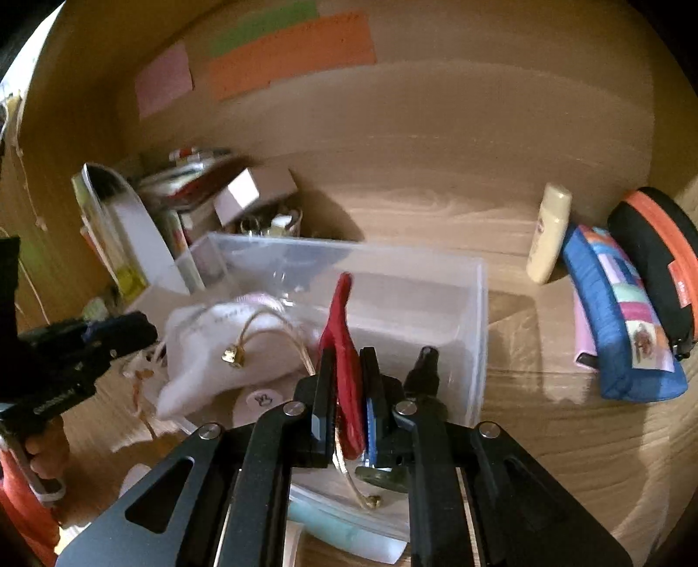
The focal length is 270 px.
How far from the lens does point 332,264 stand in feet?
0.702

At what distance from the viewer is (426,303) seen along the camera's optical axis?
206 millimetres

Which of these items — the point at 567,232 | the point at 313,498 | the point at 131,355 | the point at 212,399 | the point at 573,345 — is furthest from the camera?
the point at 567,232

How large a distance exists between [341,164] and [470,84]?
16.5 centimetres

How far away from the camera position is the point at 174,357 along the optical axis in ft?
0.417

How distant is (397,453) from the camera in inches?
2.54

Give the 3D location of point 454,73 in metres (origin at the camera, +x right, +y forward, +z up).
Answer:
(0.101, 0.171, 0.198)

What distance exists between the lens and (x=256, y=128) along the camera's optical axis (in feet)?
0.891

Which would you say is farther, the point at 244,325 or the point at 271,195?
the point at 271,195

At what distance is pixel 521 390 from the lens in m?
0.159

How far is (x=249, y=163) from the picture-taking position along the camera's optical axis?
306 millimetres

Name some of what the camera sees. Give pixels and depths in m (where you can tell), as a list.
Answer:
- clear plastic bin (480, 305)
- cream tube (548, 236): 0.195 m
- blue pouch (620, 323)
- black-and-orange case (655, 262)
- flat red charm (343, 305)
- white drawstring pouch (218, 349): 0.121 m

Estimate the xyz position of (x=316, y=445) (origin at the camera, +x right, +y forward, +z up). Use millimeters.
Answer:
(-8, 67, -44)

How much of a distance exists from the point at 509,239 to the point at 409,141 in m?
0.154

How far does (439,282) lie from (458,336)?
5.4cm

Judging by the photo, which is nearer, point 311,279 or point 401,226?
point 311,279

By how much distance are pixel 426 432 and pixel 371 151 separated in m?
0.265

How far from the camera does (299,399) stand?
0.088 metres
